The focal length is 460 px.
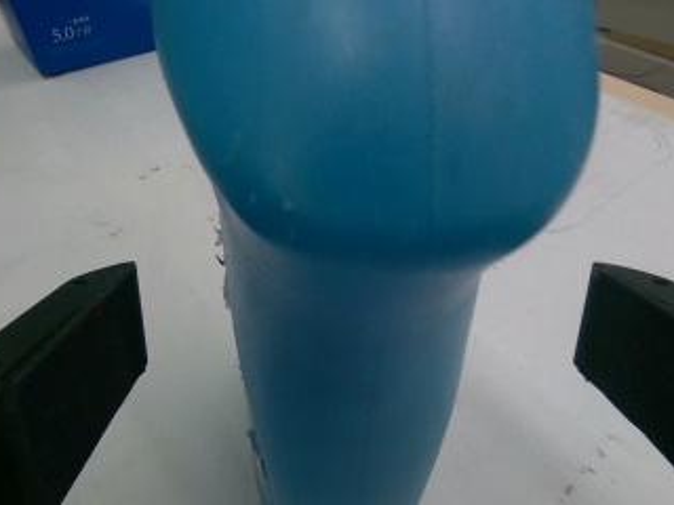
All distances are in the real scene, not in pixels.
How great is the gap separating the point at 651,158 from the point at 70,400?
1.200 ft

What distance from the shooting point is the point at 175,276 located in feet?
0.744

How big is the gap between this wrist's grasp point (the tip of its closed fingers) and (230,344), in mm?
107

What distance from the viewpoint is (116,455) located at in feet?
0.539

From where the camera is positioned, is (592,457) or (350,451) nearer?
(350,451)

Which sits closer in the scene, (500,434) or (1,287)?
(500,434)

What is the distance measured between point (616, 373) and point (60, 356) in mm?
94

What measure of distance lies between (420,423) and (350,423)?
11 millimetres

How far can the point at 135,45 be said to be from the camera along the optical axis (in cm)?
40.9

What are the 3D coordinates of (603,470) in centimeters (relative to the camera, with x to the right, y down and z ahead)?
(9.6, 7.8, 16.8)

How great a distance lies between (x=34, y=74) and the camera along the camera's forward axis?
386 millimetres

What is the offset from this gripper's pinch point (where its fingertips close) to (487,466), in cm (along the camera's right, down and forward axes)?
(5.1, 7.1, 5.5)

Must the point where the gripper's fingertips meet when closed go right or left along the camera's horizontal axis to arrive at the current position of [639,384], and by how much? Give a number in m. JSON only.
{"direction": "right", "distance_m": 0.049}

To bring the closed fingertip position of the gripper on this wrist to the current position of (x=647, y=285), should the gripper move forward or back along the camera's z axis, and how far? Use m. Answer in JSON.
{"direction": "back", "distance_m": 0.029}

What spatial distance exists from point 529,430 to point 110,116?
1.106 ft

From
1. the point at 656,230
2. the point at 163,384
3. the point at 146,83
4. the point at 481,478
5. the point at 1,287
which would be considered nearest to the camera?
the point at 481,478

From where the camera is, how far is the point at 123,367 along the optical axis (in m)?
0.081

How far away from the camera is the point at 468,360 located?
0.199 meters

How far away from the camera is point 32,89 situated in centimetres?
36.6

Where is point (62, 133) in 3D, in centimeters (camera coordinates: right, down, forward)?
(-19.8, -8.6, 31.8)

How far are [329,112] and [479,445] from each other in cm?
16.7

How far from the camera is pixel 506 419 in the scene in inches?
7.12

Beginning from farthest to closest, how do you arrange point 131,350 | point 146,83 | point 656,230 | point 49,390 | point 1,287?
point 146,83, point 656,230, point 1,287, point 131,350, point 49,390

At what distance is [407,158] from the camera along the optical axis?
0.039 m

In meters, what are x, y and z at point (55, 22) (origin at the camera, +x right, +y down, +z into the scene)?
(-0.229, -0.188, 0.359)

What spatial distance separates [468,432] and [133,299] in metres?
0.140

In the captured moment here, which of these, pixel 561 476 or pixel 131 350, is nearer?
pixel 131 350
